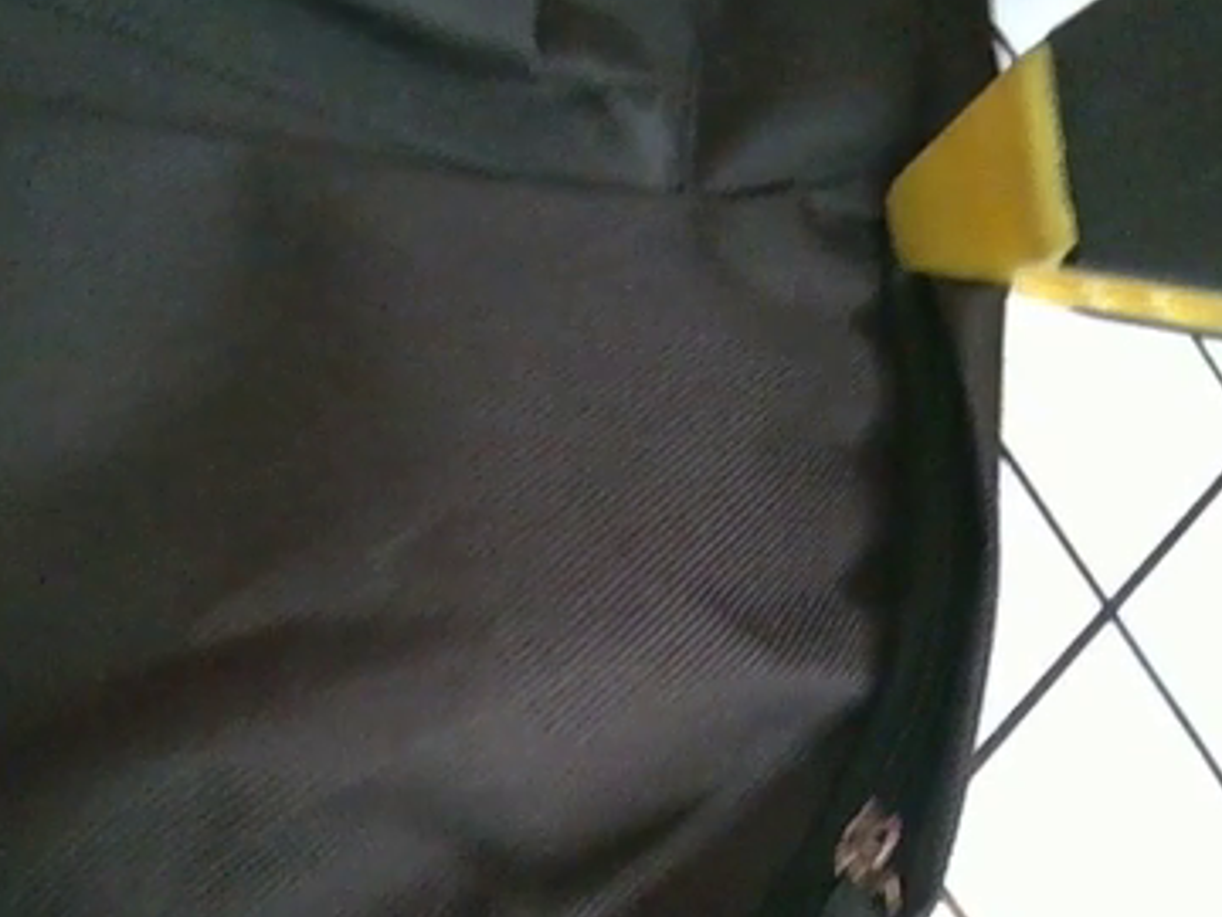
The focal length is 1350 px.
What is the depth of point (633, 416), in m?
0.208
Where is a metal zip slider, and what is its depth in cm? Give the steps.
Position in the image: (867, 847)
Edge pixels: (868, 803), (868, 894)
Span in pixels = 894 - 803 = 91 px
Actual span: about 1.5 cm
Depth = focal length * actual span / span in pixels = 1350 * 1.5 / 91 = 22.3 cm
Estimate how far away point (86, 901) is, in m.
0.158
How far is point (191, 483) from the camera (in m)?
0.175
